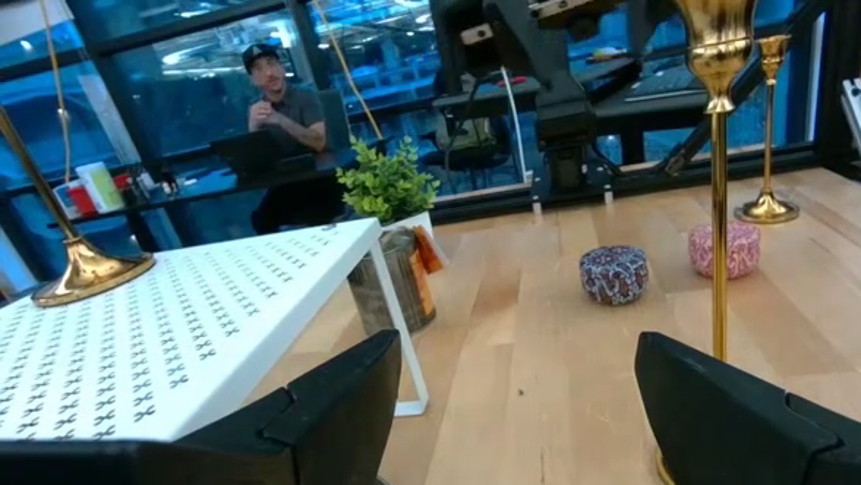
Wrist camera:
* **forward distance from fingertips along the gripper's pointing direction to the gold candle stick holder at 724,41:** 0.112 m
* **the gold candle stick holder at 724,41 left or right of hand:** Right
